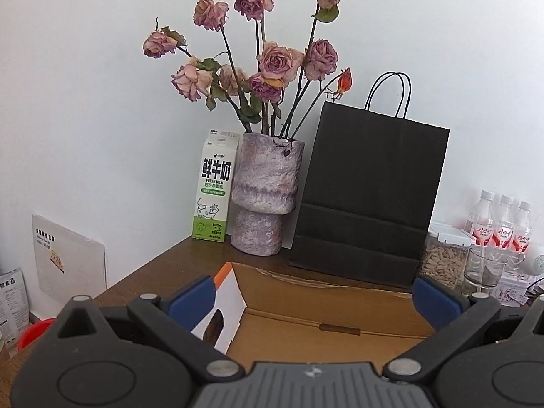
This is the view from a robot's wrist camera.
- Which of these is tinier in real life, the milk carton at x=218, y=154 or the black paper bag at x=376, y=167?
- the milk carton
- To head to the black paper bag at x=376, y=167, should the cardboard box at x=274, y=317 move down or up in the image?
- up
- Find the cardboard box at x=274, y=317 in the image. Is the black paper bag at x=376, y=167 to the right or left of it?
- right
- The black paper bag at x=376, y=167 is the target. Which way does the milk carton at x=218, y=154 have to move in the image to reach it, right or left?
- right
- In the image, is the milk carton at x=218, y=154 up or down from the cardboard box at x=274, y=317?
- up
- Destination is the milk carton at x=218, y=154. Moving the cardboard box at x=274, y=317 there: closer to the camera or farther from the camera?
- farther
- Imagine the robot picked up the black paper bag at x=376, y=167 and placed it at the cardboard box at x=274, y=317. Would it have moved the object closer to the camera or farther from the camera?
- closer
